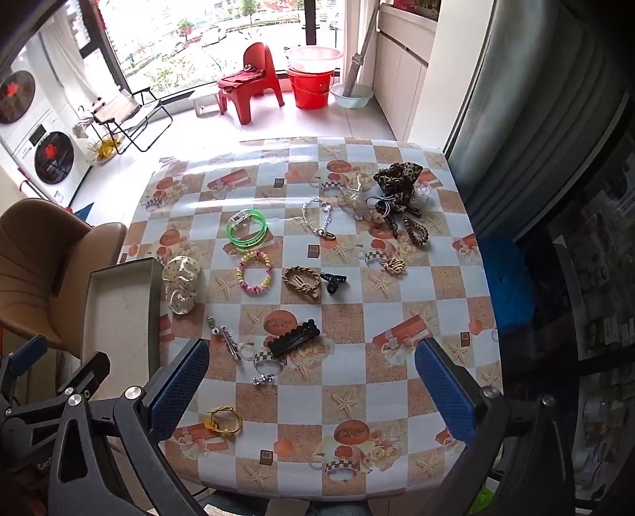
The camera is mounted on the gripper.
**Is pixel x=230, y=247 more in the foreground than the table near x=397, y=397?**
No

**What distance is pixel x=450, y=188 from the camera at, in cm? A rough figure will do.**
48 cm

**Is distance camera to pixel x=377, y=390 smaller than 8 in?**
No

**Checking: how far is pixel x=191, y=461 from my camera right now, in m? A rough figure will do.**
0.27 m

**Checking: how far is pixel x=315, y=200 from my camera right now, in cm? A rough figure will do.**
47 cm

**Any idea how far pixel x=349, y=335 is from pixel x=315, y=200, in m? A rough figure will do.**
0.26 m

